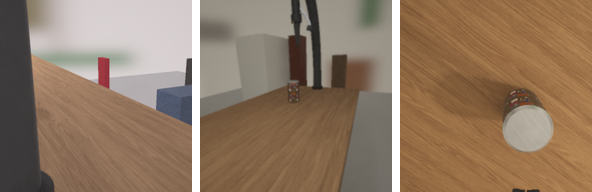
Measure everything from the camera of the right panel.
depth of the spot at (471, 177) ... 17.2 inches.
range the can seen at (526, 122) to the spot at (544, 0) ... 8.3 inches.
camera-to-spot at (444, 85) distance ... 15.7 inches.
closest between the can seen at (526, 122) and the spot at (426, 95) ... The can seen at (526, 122).
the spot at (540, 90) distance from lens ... 15.5 inches.
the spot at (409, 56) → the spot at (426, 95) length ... 3.0 inches.
